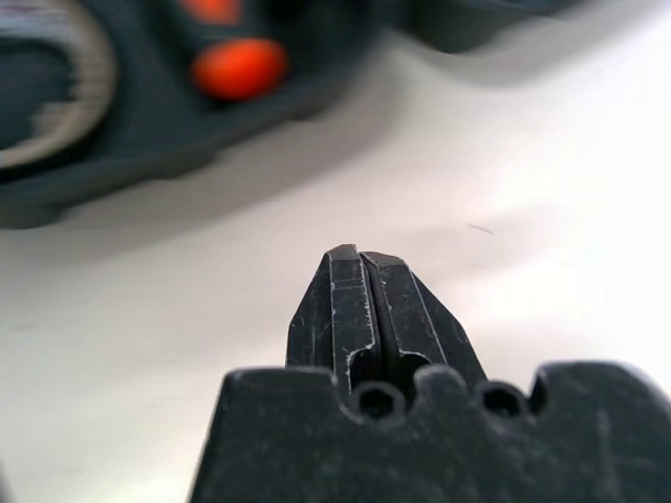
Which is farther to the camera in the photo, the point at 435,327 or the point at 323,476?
the point at 435,327

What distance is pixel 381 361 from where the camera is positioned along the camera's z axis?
2.67 inches

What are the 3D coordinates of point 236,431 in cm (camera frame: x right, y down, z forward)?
(-1.2, 2.3, 5.2)

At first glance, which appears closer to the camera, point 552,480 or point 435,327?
point 552,480

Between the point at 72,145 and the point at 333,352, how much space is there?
0.338 feet

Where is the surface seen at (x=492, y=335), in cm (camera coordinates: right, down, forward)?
(4.5, 2.4, 11.7)

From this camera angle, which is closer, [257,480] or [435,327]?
[257,480]

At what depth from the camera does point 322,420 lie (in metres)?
0.05

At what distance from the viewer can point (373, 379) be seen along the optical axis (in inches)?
2.66

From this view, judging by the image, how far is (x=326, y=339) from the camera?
2.65 inches

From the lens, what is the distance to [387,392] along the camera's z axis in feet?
0.20

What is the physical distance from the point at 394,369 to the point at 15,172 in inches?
4.64

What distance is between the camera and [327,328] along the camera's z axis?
0.228 feet

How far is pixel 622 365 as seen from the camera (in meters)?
0.06

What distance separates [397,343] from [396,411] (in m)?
0.01

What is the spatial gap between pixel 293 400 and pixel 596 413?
0.04 metres

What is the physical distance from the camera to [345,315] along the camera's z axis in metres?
0.07

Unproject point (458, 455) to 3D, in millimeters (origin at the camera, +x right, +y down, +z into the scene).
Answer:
(16, 25, 51)

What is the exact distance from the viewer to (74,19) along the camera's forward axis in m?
0.12

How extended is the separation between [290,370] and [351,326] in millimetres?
14
